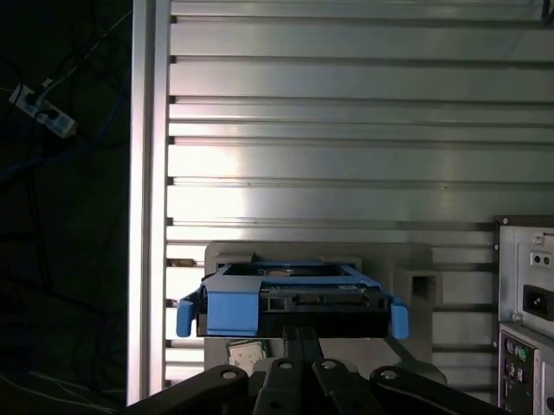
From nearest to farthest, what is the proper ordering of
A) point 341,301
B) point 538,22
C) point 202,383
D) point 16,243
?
point 202,383 → point 341,301 → point 538,22 → point 16,243

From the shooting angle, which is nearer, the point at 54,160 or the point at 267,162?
the point at 267,162

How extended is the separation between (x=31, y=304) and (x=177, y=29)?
121.0 cm

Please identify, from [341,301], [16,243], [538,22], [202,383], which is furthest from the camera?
[16,243]

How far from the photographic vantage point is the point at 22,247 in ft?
3.756

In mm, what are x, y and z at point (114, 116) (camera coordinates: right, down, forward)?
(-560, -331, 1173)

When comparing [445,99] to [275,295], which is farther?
[445,99]

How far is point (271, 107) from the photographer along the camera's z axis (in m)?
0.334

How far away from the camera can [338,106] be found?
33.4 centimetres

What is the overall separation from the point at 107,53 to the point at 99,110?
0.664 feet

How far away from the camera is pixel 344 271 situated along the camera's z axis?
26.9cm

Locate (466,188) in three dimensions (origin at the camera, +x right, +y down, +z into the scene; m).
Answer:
(0.185, -0.023, 0.333)

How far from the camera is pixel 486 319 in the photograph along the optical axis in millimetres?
332

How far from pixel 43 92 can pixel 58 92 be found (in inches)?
1.77

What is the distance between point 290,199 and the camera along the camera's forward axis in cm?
33.4

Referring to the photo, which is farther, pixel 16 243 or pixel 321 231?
pixel 16 243

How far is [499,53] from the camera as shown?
0.333 metres

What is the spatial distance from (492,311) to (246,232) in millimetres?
253

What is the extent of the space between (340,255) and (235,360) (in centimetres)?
13.7

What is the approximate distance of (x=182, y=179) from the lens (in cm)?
33.5

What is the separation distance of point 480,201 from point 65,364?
1.357 meters

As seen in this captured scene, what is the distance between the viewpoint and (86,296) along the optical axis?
1.158 meters

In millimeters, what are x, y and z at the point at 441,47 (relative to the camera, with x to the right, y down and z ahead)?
(161, -162, 333)
